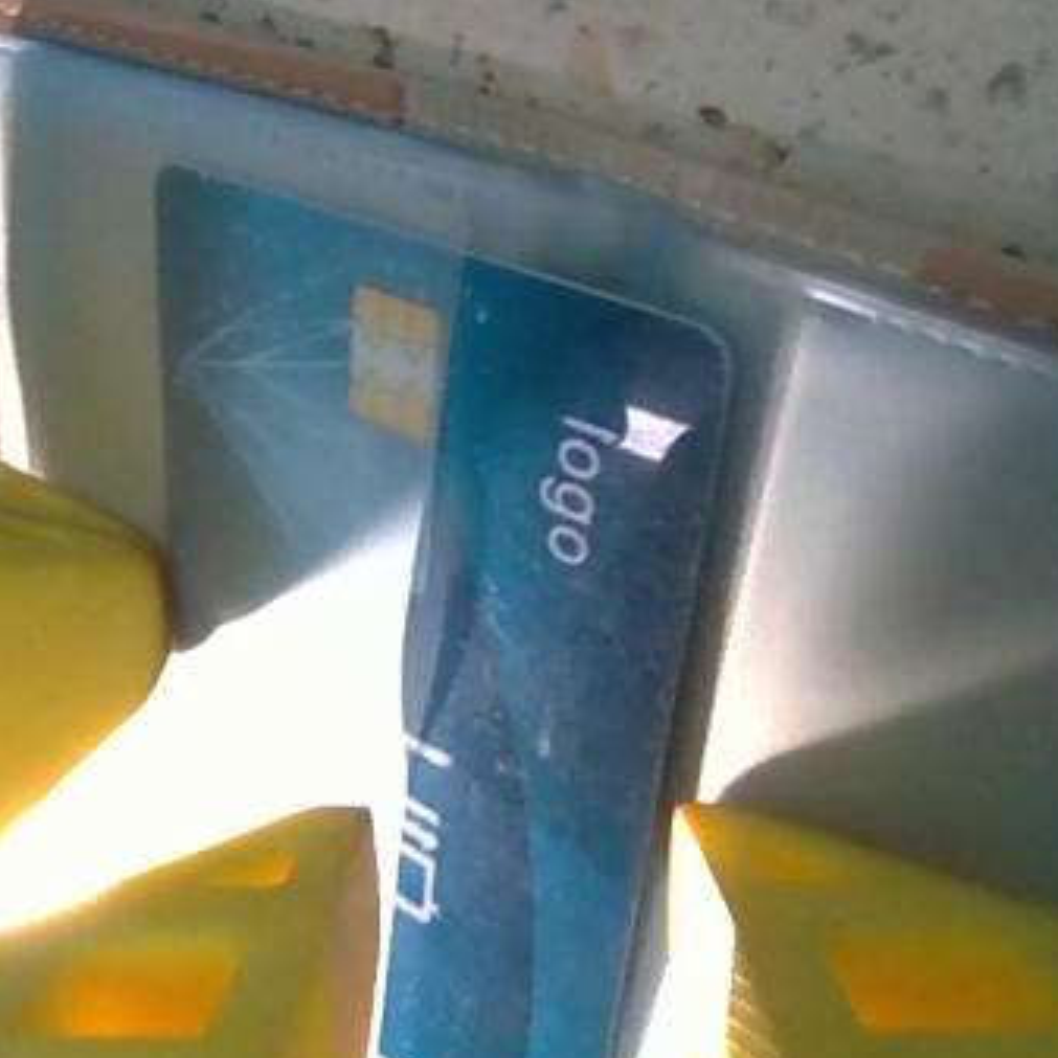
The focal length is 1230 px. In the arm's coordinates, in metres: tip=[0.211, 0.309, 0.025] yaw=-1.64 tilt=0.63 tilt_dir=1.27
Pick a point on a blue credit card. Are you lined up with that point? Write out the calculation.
Blue credit card: pixel (563, 591)
Where the gripper would land if lowered vertically: (602, 792)
Gap right in the picture ≈ -0.003 m
Gap up in the picture ≈ 0.018 m
Picture right, in the arm's axes = (cos(yaw), sin(yaw)) = (cos(-1.64), sin(-1.64)) = (-0.069, -0.998)
Picture up, in the arm's axes = (-sin(yaw), cos(yaw)) = (0.998, -0.069)
Move = gap right · picture right + gap up · picture up = -0.003 · (-0.069, -0.998) + 0.018 · (0.998, -0.069) = (0.018, 0.002) m
Goal = tip + move = (0.211, 0.309) + (0.018, 0.002) = (0.229, 0.311) m
Length of the move = √(0.018² + 0.002²) = 0.018 m
Lined up (within 0.02 m)? 0.018 < 0.02, so yes
